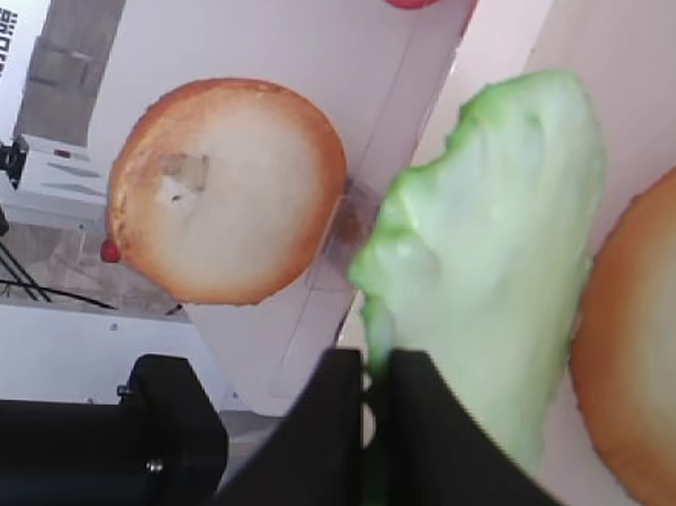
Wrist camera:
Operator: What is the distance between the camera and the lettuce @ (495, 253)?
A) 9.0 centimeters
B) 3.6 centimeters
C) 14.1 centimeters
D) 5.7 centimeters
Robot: C)
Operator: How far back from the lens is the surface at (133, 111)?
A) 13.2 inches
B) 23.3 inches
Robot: B)
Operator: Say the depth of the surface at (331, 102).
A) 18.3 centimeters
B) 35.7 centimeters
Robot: B)
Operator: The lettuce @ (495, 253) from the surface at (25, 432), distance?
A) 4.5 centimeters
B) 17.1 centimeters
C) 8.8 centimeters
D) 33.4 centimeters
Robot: D)
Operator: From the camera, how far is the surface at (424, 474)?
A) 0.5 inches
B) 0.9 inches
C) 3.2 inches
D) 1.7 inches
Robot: C)
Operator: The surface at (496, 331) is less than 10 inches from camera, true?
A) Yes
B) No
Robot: A)
